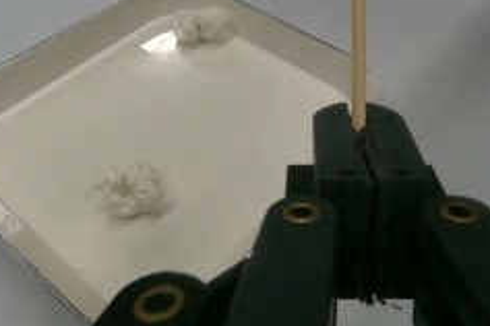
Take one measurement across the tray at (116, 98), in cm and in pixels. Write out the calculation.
Physical span ≈ 15.0 cm
Edges: (17, 253), (263, 14)
Span in the image = √((263 - 17)² + (253 - 14)²) = 343 px
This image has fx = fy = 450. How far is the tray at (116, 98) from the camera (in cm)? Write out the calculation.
Depth = focal length × physical span / span in the image = 450 × 15.0 / 343 = 19.7 cm
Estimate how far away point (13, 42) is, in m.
0.242
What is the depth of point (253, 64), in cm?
23.2
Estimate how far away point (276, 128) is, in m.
0.205
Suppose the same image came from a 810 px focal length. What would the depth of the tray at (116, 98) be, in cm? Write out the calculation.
Depth = focal length × physical span / span in the image = 810 × 15.0 / 343 = 35.4 cm
